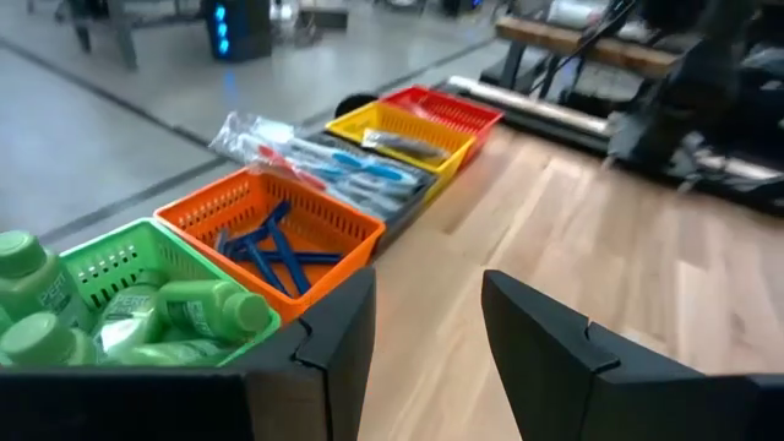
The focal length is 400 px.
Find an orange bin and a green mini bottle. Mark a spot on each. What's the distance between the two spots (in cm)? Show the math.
Orange bin: at (325, 227), depth ≈ 36.9 cm
Green mini bottle: at (216, 311), depth ≈ 23.4 cm
Offset across the image ≈ 6.4 cm
Depth offset = 36.9 - 23.4 = 13.5 cm
Distance = √(offset across the image² + depth offset²) = √(6.4² + 13.5²) = 14.9 cm
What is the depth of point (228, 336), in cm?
23.4
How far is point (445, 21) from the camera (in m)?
5.199
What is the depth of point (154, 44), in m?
3.416
